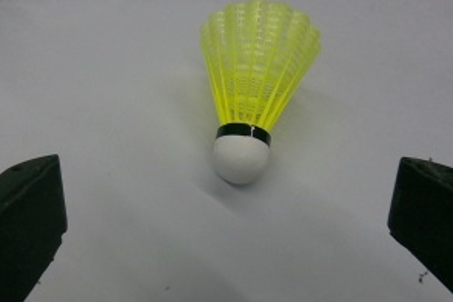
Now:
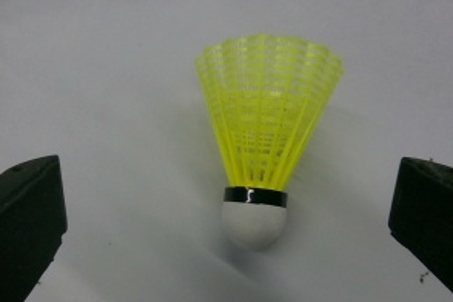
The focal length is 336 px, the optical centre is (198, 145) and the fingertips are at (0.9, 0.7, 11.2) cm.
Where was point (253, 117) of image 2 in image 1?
[246, 66]
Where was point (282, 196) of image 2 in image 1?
[266, 134]
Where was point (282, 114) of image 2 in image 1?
[269, 65]
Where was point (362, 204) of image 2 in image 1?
[343, 180]
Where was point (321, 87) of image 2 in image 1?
[302, 50]
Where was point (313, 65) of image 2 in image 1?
[297, 30]
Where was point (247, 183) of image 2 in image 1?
[237, 121]
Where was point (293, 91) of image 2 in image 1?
[279, 47]
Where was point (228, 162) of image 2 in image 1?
[222, 105]
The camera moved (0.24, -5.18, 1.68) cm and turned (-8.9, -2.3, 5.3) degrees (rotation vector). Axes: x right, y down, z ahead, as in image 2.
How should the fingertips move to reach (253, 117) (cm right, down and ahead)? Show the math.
In image 1: (246, 66)
Lens distortion: small
Without the rotation = (246, 66) rotated by (8.9, 2.3, -5.3) degrees = (252, 3)
Parallax in y = 3 - 117 = -114 px
Pixels from centre = 3 - 145 = -142 px
Depth = (focal length * move down - pixels from centre * move ahead) / parallax = (336 * (-5.18) - (-142) * 1.68) / (-114) = (-1740.48 - (-238.56)) / (-114) = -1501.92 / (-114) = 13.2 cm
Right of the camera = (x - centre x) * depth / focal length = (253 - 198) * 13.2 / 336 = 2.2 cm
Down from the camera = (y - centre y) * depth / focal length = (117 - 145) * 13.2 / 336 = -1.1 cm
From the fingertips = (right, down, depth) - fingertips = (2.2, -1.1, 13.2) - (0.9, 0.7, 11.2) = (1.3, -1.8, 2.0) cm
Between the fingers? no
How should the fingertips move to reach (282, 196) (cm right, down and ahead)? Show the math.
In image 1: (266, 134)
Lens distortion: small
Without the rotation = (266, 134) rotated by (8.9, 2.3, -5.3) degrees = (278, 74)
Parallax in y = 74 - 196 = -122 px
Pixels from centre = 74 - 145 = -71 px
Depth = (focal length * move down - pixels from centre * move ahead) / parallax = (336 * (-5.18) - (-71) * 1.68) / (-122) = (-1740.48 - (-119.28)) / (-122) = -1621.2 / (-122) = 13.3 cm
Right of the camera = (x - centre x) * depth / focal length = (282 - 198) * 13.3 / 336 = 3.3 cm
Down from the camera = (y - centre y) * depth / focal length = (196 - 145) * 13.3 / 336 = 2.0 cm
From the fingertips = (right, down, depth) - fingertips = (3.3, 2.0, 13.3) - (0.9, 0.7, 11.2) = (2.4, 1.3, 2.1) cm
Between the fingers? no
